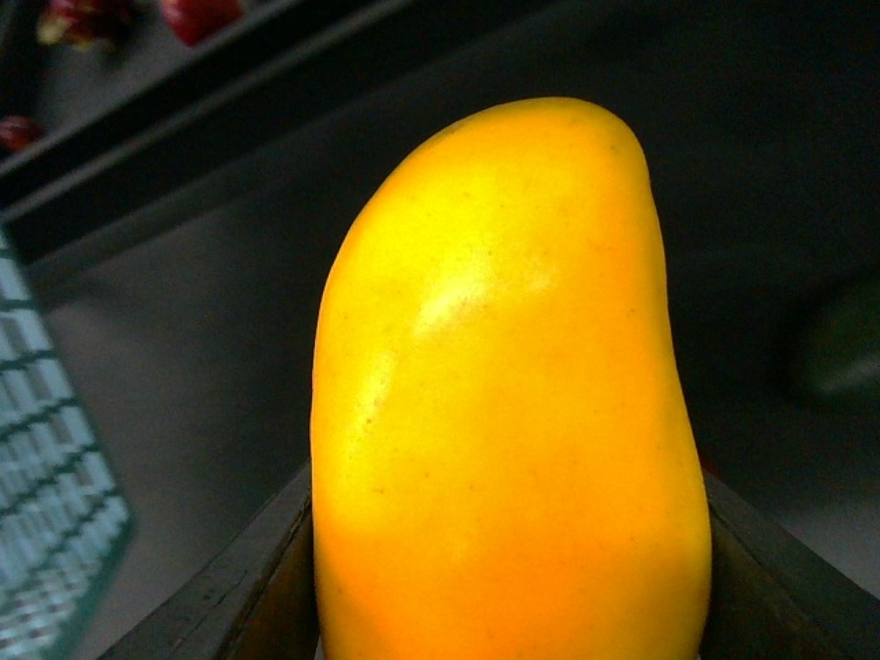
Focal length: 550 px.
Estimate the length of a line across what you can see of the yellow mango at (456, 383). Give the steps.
Actual size ≈ 5.0 cm
Edge pixels: (313, 389), (677, 376)
Apparent size = √((677 - 313)² + (389 - 376)²) = 364 px
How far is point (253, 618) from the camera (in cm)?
6.7
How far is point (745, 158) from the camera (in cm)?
38.8
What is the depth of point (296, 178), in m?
0.591
